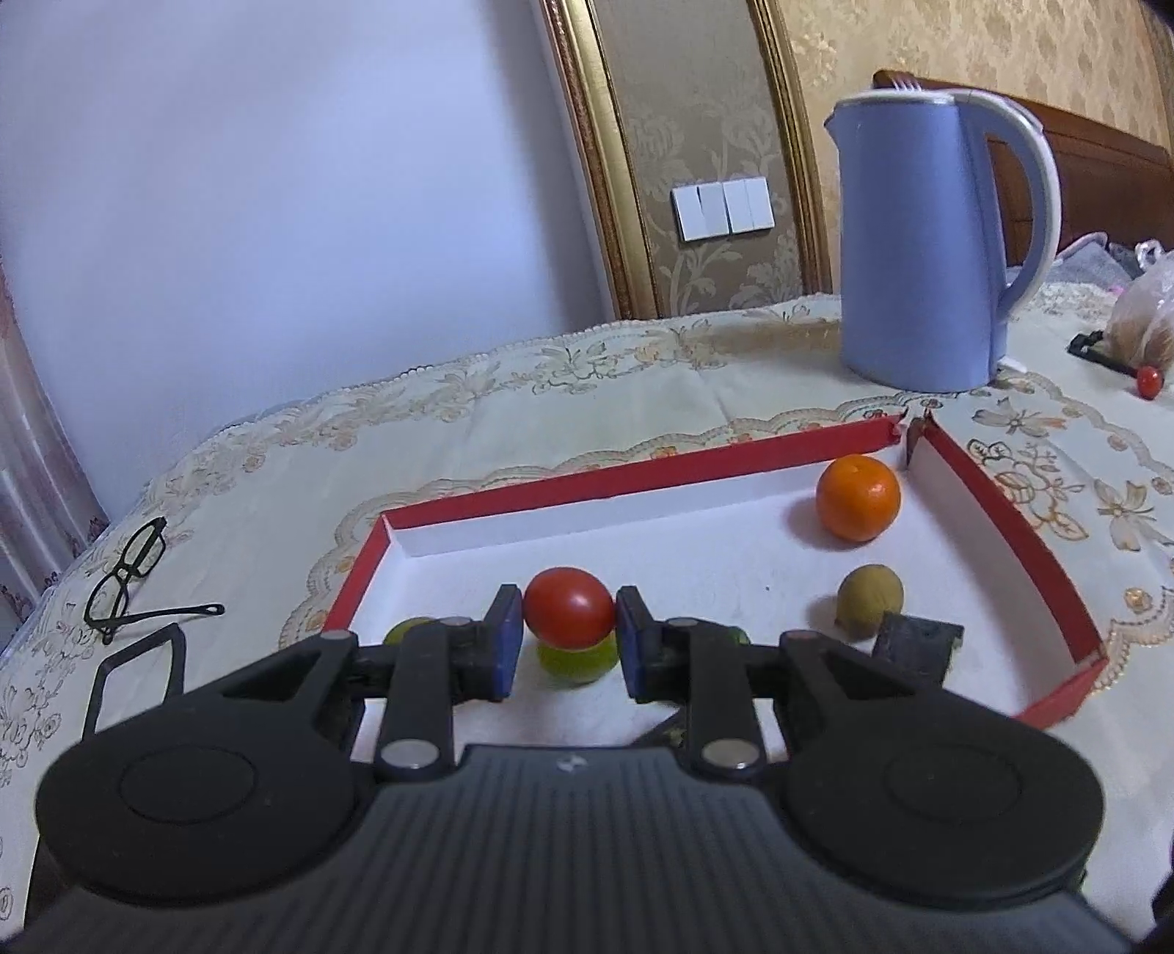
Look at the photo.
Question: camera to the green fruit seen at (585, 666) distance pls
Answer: 203 mm

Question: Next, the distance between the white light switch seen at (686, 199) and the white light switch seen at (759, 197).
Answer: 134 mm

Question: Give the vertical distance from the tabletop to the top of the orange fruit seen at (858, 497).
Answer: 38 mm

